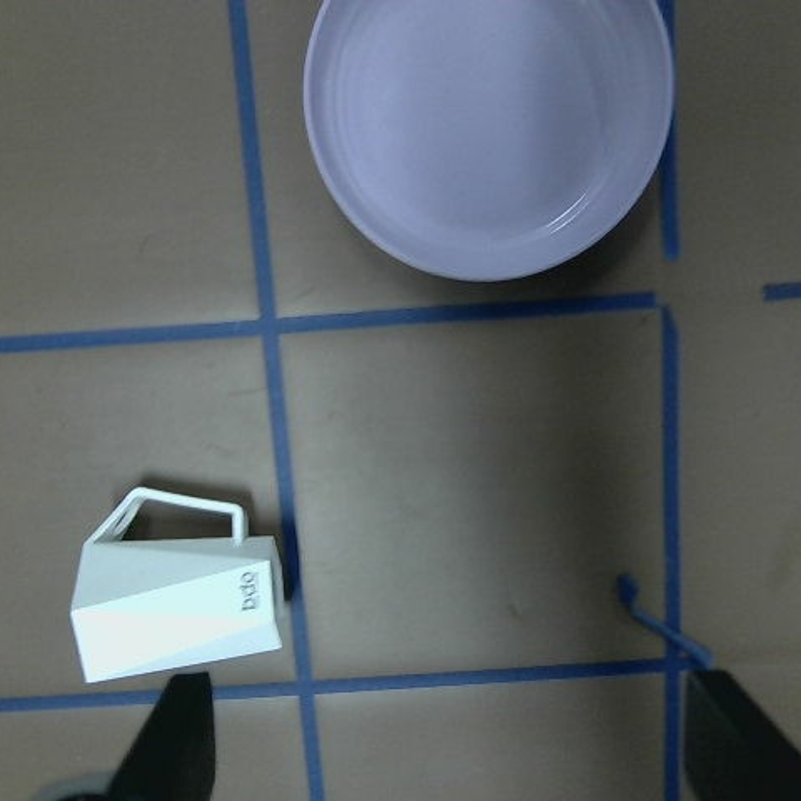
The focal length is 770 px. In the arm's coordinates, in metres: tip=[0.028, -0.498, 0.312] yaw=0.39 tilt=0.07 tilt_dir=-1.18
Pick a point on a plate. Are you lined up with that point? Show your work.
Plate: pixel (486, 134)
Going straight down, the gripper lands at: (413, 405)
Offset right in the picture ≈ 0.043 m
Offset up in the picture ≈ 0.157 m
Picture right, in the arm's axes = (cos(yaw), sin(yaw)) = (cos(0.39), sin(0.39)) = (0.925, 0.380)
Picture up, in the arm's axes = (-sin(yaw), cos(yaw)) = (-0.380, 0.925)
Move = offset right × picture right + offset up × picture up = 0.043 × (0.925, 0.380) + 0.157 × (-0.380, 0.925) = (-0.020, 0.162) m
New position = tip + move = (0.028, -0.498) + (-0.020, 0.162) = (0.008, -0.336) m
Distance to move = √((-0.020)² + 0.162²) = 0.163 m
Lined up (within 0.02 m)? 0.163 ≥ 0.02, so no
